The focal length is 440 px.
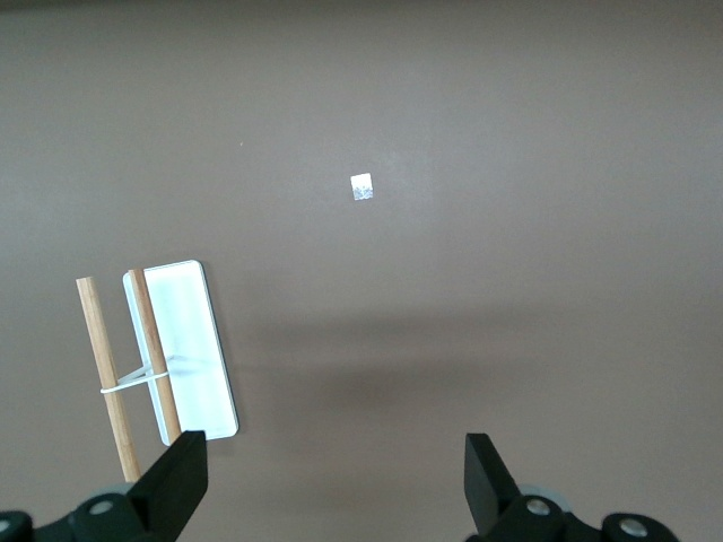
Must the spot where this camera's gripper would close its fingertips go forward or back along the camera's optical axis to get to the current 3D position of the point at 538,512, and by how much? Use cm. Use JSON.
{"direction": "back", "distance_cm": 6.3}

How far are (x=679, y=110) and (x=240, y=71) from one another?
0.529 metres

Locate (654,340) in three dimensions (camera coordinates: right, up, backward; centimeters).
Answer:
(36.1, -8.1, -54.1)

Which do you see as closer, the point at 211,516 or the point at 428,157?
the point at 428,157

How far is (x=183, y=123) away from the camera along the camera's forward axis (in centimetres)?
54.8

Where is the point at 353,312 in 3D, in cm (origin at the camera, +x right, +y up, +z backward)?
(-1.5, -4.6, -56.0)

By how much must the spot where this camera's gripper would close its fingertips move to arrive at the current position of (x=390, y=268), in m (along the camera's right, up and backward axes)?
(0.042, 0.072, -0.388)

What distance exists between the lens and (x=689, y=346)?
540mm

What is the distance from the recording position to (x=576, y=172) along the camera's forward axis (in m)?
0.527

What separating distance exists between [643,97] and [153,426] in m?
0.751

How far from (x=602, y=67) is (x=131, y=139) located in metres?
0.585

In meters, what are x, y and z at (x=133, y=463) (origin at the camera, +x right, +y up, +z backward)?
(-0.244, -0.198, -0.458)

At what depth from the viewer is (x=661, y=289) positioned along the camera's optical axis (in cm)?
53.5

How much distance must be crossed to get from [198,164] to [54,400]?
15.06 inches

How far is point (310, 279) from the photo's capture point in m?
0.559

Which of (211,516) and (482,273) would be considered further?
(211,516)

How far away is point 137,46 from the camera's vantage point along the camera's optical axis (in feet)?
1.776

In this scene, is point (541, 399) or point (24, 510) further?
point (24, 510)

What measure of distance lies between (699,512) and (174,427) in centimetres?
65.9

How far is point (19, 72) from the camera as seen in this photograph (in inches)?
21.78

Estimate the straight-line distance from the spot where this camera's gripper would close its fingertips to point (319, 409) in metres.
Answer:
0.430

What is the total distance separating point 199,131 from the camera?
0.548 metres

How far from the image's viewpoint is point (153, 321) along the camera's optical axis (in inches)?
18.48

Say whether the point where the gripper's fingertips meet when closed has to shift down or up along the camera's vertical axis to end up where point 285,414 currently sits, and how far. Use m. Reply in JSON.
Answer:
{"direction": "down", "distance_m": 0.122}

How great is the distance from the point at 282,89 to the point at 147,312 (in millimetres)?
307
